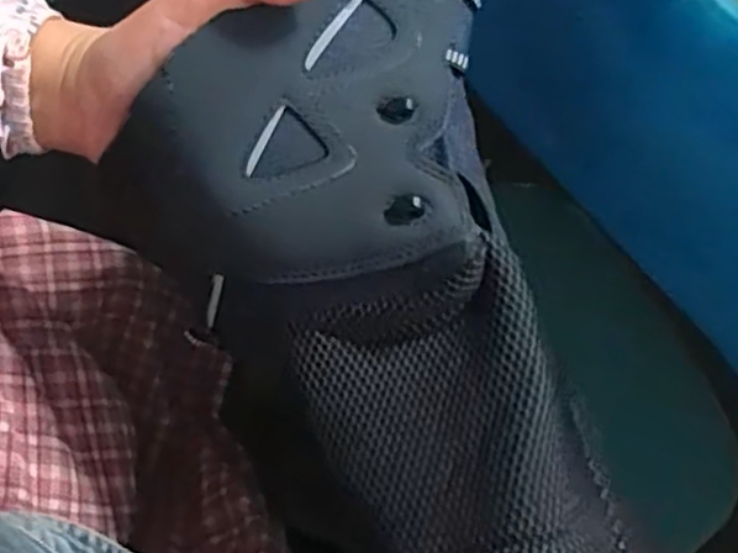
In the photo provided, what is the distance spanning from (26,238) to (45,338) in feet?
0.184

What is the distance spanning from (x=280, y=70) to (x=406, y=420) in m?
0.131

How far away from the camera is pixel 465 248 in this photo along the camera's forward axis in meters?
0.276

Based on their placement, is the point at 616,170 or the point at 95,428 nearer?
the point at 95,428

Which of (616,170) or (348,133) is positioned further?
(616,170)

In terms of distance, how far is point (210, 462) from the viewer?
1.576 feet

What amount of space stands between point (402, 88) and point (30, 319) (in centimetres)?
22.9

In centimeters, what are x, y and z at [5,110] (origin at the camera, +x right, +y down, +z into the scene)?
(-14.6, -6.6, 29.8)

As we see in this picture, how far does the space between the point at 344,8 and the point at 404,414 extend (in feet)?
0.491

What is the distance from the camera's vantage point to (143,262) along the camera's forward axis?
0.452 m

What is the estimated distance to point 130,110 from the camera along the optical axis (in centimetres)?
29.1

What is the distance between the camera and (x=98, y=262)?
16.96 inches

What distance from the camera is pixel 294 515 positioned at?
20.46 inches

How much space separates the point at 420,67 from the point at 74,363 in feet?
0.767

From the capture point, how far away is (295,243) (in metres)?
0.286

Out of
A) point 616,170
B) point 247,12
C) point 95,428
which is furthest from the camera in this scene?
point 616,170

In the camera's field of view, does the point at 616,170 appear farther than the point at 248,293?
Yes

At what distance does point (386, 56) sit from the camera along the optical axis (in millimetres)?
303

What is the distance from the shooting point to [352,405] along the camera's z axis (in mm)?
295

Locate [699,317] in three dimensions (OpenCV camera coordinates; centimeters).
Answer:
(18.9, 2.1, 51.2)

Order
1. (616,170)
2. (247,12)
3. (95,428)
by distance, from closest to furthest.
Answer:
(247,12), (95,428), (616,170)

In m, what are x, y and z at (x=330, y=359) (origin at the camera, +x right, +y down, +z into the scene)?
(-0.015, 0.029, 0.297)

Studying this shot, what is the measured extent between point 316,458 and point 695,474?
240 mm
